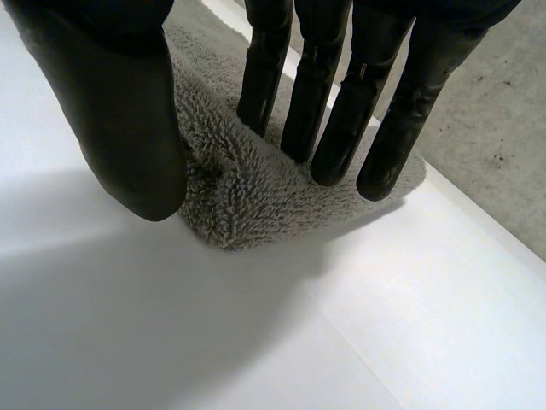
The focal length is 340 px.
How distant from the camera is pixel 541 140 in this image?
507 millimetres

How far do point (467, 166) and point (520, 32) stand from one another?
0.210m

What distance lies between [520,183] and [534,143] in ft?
0.204

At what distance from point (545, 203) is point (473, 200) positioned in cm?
9.7

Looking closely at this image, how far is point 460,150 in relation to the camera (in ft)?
1.875

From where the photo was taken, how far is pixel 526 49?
1.653 feet

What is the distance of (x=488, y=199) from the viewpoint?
1.824 ft

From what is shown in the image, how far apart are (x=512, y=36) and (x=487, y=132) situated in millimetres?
146

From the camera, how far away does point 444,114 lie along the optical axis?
1.895 feet

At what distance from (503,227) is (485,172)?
0.309ft

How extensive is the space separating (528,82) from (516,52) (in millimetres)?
50

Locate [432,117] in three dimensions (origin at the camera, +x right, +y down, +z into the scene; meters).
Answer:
(0.286, -0.150, 0.591)

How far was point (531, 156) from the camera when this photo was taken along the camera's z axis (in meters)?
0.516

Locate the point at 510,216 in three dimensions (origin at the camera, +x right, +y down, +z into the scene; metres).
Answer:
(0.391, 0.023, 0.541)

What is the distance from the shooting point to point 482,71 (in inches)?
21.23

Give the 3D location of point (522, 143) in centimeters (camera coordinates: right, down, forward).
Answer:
(39.5, -9.1, 52.1)

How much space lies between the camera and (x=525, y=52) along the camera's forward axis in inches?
19.88

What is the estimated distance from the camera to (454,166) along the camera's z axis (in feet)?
1.902
